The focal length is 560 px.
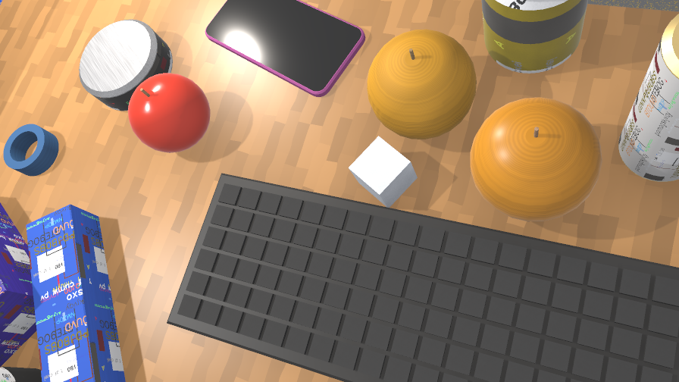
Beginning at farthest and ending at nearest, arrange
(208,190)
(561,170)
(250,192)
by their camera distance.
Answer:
(208,190) → (250,192) → (561,170)

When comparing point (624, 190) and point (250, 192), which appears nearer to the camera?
point (624, 190)

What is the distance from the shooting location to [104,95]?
517 millimetres

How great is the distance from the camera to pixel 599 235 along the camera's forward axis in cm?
38.9

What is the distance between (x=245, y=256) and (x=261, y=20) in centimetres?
22.8

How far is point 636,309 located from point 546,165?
0.359 ft

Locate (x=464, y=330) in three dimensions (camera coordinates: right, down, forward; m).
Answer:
(0.084, 0.094, 0.376)

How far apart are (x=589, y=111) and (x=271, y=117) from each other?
26.0cm

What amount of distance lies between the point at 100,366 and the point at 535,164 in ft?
1.145

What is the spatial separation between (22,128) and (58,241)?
0.504 feet

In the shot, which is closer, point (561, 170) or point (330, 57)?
point (561, 170)

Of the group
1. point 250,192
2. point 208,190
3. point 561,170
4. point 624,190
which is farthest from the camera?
point 208,190

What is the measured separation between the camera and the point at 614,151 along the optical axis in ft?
1.328

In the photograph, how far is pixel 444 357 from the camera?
377 mm

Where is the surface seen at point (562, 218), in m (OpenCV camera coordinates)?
(0.159, 0.020, 0.399)

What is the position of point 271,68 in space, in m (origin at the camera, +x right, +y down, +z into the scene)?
(-0.061, -0.110, 0.505)

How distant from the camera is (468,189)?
42.6 cm

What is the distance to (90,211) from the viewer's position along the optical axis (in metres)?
0.518

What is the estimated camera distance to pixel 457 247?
39.6 cm

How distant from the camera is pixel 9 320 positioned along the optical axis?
0.459 meters

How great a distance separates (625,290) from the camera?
35.7 cm

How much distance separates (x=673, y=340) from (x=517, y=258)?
103 mm
